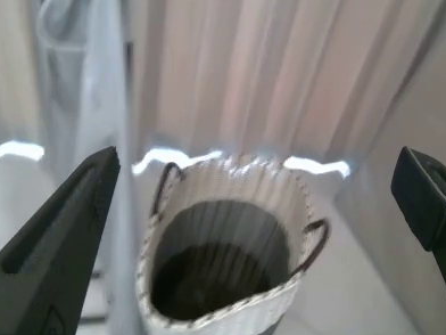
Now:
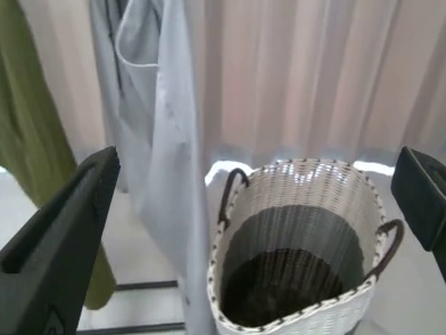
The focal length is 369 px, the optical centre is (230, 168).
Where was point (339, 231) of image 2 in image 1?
[269, 228]
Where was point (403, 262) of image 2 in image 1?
[327, 259]
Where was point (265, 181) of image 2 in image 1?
[200, 176]
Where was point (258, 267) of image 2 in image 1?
[188, 261]
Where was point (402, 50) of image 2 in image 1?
[336, 55]
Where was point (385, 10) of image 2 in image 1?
[323, 15]
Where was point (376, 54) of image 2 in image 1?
[312, 56]
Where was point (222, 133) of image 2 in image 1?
[158, 124]
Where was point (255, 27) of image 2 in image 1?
[197, 17]
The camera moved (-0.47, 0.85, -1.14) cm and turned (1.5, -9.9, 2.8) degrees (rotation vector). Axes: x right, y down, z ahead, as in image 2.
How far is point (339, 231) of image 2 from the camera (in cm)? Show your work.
Match in image 1: (269, 228)
Lens distortion: small
Corrected for the turn = (269, 228) rotated by (-1.5, 9.9, -2.8) degrees = (339, 237)
Shift in y = 237 - 231 = 6 px, too small to triangulate
Depth: about 105.2 cm
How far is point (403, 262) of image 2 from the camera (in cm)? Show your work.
Match in image 1: (327, 259)
Lens distortion: small
Corrected for the turn = (327, 259) rotated by (-1.5, 9.9, -2.8) degrees = (405, 269)
Shift in y = 269 - 262 = 7 px, too small to triangulate
Depth: about 126.6 cm
